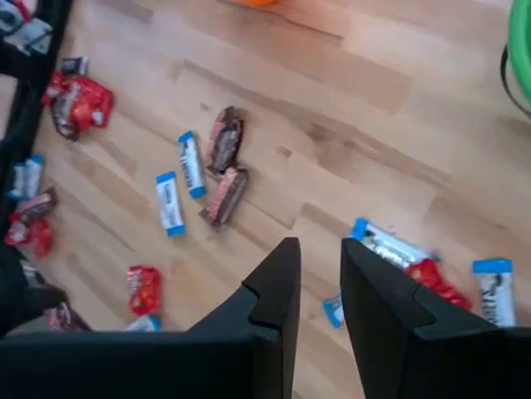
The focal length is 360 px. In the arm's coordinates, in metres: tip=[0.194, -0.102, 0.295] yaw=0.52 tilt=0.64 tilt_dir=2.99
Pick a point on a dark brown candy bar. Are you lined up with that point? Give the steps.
Dark brown candy bar: at (215, 214)
Spot straight below the gripper: (451, 220)
Offset right in the image ~ -0.289 m
Offset up in the image ~ 0.003 m
Image right, in the arm's axes = (cos(yaw), sin(yaw)) = (cos(0.52), sin(0.52)) = (0.868, 0.497)
Image up, in the arm's axes = (-sin(yaw), cos(yaw)) = (-0.497, 0.868)
Move = offset right * image right + offset up * image up = -0.289 * (0.868, 0.497) + 0.003 * (-0.497, 0.868) = (-0.252, -0.141) m
Goal = tip + move = (0.194, -0.102) + (-0.252, -0.141) = (-0.058, -0.243) m
Distance to move = sqrt((-0.252)**2 + (-0.141)**2) = 0.289 m
Lined up (within 0.02 m)? 0.289 >= 0.02, so no
